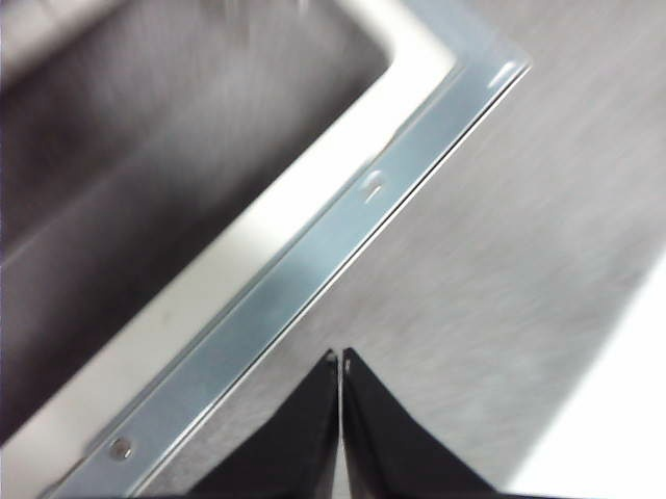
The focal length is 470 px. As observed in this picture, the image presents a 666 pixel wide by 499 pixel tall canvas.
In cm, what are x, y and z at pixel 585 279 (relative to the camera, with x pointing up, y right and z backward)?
(-1.5, 12.5, -24.3)

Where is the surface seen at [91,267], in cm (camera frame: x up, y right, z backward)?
(-0.7, -10.1, -19.2)

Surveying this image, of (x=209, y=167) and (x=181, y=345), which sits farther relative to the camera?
(x=209, y=167)

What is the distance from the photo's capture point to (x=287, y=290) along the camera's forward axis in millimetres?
168

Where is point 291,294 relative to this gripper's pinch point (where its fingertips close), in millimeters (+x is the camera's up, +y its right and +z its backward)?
(14, -18, -44)

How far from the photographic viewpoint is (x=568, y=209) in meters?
0.25

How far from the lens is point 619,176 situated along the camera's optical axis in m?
0.26

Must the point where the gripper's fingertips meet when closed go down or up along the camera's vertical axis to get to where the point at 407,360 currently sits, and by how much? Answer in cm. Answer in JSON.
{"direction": "down", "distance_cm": 2.1}

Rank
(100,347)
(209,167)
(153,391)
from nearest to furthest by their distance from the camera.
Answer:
(153,391) < (100,347) < (209,167)

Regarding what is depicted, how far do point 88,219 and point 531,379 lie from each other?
0.693ft

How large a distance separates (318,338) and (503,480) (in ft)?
0.35

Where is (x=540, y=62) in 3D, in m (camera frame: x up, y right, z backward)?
(0.101, 0.108, -0.256)

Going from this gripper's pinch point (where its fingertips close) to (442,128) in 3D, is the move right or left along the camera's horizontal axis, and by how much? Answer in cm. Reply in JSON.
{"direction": "right", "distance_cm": 4.0}

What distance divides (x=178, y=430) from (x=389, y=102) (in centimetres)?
14.2

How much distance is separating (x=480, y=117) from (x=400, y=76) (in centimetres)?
3.7

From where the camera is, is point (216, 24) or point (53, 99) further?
point (216, 24)

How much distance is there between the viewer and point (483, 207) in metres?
0.24

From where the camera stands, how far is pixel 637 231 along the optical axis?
0.26m

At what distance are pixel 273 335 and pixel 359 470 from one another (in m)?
0.08

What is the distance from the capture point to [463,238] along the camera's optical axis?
0.23 m

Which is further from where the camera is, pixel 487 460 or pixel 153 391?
pixel 487 460

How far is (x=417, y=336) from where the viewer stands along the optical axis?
219 millimetres

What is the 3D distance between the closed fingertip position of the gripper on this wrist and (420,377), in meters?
0.10

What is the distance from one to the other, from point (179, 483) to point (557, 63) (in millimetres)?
276

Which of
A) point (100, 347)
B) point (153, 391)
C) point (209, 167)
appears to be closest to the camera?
point (153, 391)

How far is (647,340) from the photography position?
24.5 centimetres

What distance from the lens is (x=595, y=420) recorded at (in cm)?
23.1
